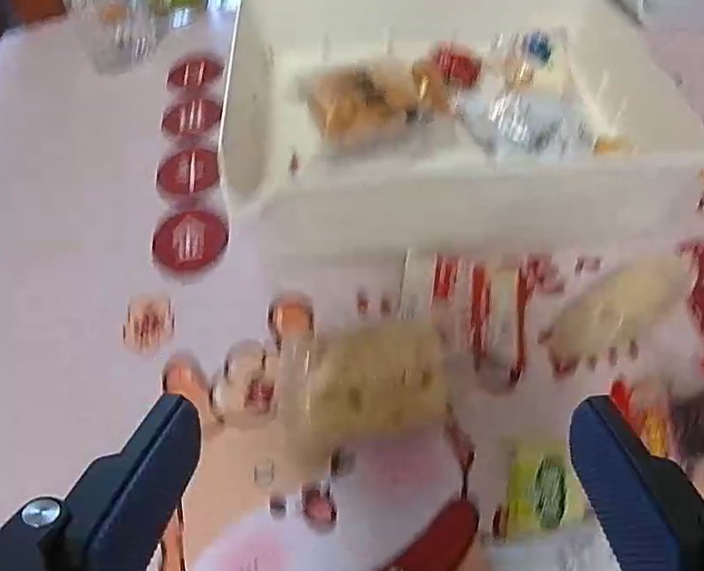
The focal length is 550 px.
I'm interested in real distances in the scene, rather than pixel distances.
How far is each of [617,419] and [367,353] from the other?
18.7cm

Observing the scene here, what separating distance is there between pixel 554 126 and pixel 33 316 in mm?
385

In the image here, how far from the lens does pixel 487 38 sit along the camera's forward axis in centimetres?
46.4

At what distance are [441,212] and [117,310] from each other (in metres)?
0.216

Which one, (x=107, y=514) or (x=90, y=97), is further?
(x=90, y=97)

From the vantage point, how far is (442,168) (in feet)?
0.921

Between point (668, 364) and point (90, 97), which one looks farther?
point (90, 97)

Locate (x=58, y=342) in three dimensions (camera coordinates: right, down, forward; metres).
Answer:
(-0.195, 0.040, 0.324)

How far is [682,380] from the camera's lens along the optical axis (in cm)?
29.8

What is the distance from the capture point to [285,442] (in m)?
0.289

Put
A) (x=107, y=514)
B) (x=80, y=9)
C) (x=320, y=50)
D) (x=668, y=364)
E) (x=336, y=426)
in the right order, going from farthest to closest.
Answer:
(x=80, y=9) → (x=320, y=50) → (x=668, y=364) → (x=336, y=426) → (x=107, y=514)

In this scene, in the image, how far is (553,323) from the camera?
325mm

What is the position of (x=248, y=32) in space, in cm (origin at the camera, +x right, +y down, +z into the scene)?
(-8.5, -20.0, 39.6)

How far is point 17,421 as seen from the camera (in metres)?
0.293

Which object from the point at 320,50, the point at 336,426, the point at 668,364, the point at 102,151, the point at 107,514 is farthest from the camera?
the point at 320,50

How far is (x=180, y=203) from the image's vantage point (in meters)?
0.386

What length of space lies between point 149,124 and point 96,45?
0.497 feet

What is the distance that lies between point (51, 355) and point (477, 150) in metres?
0.338

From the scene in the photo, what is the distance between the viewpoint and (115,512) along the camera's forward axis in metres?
0.077

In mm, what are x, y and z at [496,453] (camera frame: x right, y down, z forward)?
(78, 93, 282)

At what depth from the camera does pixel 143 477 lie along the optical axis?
0.287 ft

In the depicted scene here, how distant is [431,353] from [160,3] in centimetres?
47.6
